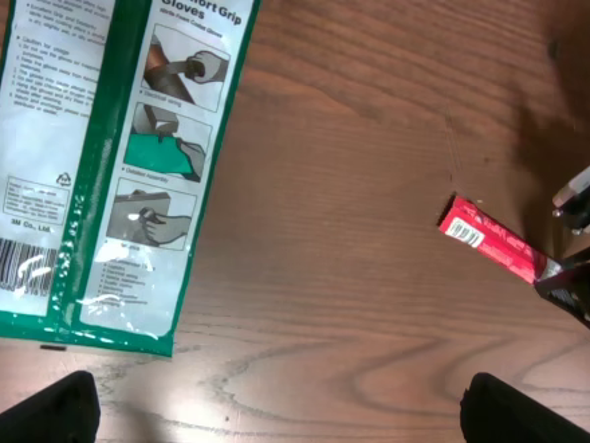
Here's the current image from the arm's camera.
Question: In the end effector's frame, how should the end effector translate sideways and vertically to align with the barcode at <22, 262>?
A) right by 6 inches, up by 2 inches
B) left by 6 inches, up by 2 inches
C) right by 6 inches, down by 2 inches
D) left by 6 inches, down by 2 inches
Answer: D)

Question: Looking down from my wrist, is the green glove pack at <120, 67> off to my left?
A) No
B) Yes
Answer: B)

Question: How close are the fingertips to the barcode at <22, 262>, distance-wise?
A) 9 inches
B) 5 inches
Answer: A)

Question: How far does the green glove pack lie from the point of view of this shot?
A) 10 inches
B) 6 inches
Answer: A)

